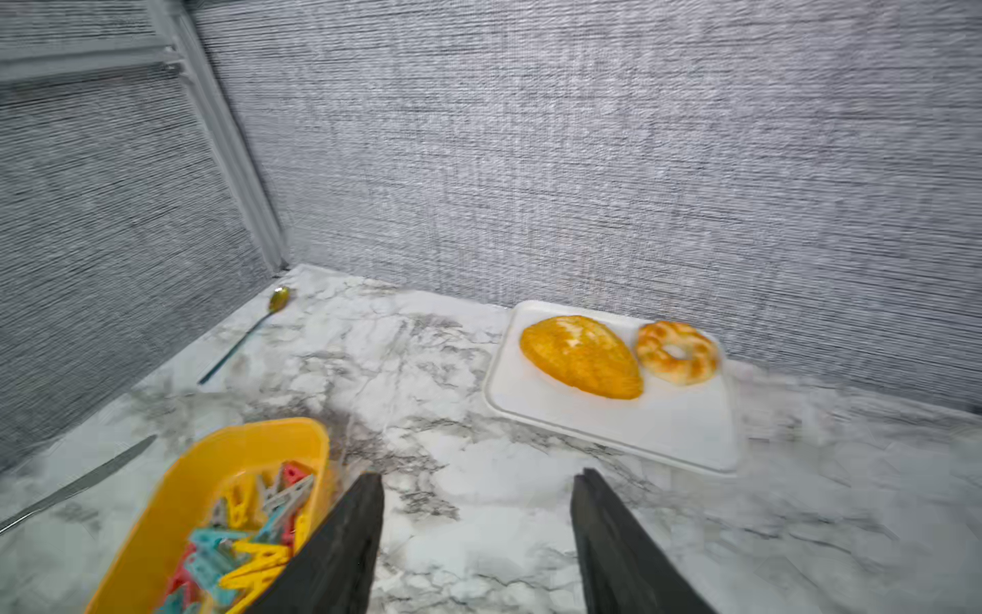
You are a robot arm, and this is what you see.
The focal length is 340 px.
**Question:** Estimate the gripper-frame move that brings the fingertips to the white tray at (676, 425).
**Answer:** Right: 23.8 centimeters, down: 22.6 centimeters, forward: 24.7 centimeters

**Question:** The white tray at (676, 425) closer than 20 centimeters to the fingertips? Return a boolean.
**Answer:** False

